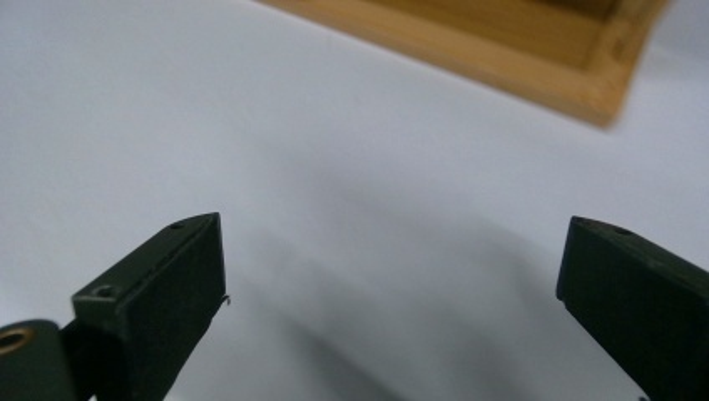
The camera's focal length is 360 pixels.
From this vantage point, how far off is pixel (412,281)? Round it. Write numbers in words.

Thirteen centimetres.

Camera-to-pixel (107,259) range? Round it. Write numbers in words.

Fourteen centimetres.

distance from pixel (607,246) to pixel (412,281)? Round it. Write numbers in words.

Seven centimetres.

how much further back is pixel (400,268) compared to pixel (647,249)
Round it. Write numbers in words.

Six centimetres.

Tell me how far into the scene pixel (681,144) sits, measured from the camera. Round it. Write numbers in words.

Fifteen centimetres.

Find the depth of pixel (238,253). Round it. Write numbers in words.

Fourteen centimetres.

